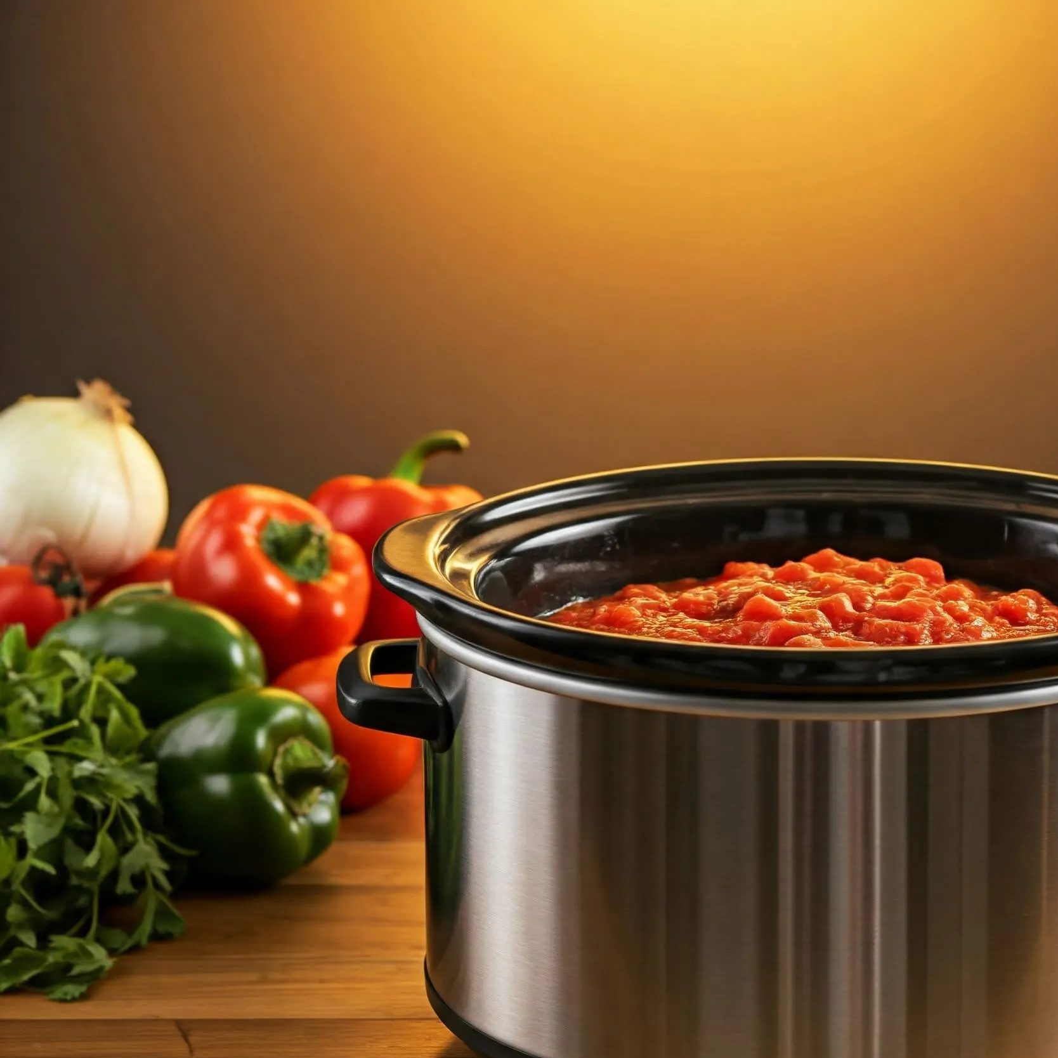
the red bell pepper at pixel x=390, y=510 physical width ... 9 cm
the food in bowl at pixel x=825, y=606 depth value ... 95 cm
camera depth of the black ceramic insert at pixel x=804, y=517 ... 107 cm
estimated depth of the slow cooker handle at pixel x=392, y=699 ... 90 cm
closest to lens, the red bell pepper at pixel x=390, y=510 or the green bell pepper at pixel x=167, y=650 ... the green bell pepper
